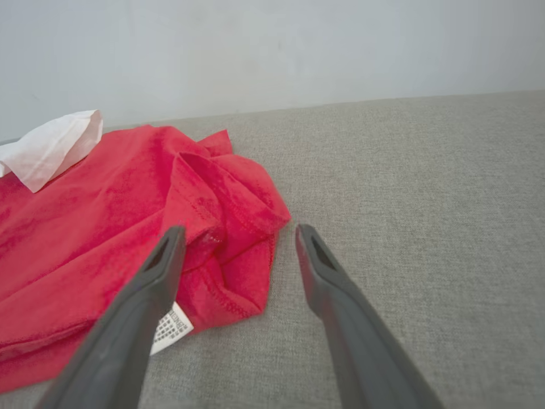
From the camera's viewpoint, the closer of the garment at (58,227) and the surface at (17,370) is the surface at (17,370).
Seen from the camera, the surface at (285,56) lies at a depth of 0.425 m.
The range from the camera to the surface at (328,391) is 0.116 m.
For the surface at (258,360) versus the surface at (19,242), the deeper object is the surface at (19,242).
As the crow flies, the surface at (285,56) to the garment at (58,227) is 0.380 m.
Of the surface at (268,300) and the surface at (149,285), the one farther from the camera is the surface at (268,300).
